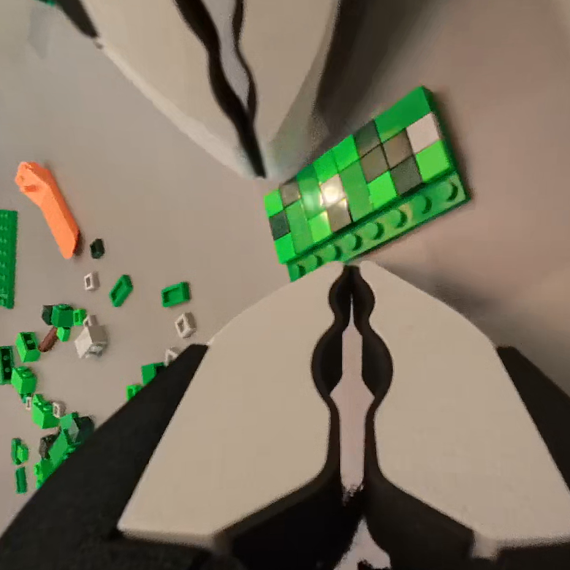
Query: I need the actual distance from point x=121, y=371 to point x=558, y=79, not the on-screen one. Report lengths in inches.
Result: 8.6 inches
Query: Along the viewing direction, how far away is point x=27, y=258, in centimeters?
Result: 33.7 centimeters
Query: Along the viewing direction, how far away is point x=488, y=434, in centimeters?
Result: 7.3 centimeters
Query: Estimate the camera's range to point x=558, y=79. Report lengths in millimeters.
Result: 108 millimeters
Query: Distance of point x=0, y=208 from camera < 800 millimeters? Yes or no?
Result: Yes
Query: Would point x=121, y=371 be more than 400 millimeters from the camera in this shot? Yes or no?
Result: No
